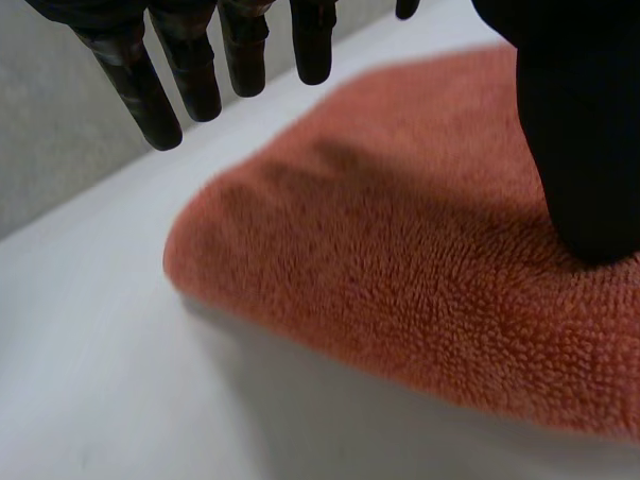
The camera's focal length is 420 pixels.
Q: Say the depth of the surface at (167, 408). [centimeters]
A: About 17.3 centimeters.
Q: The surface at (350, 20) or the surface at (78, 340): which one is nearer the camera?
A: The surface at (78, 340).
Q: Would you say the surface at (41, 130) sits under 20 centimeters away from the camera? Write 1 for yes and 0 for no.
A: 0
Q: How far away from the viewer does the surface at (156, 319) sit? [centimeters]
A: About 23.1 centimeters.
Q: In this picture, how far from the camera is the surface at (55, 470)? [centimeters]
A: About 17.0 centimeters.
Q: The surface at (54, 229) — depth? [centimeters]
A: About 48.3 centimeters.
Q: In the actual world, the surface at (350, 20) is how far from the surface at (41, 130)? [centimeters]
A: About 54.2 centimeters.
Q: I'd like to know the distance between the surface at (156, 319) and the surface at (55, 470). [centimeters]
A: About 8.1 centimeters.
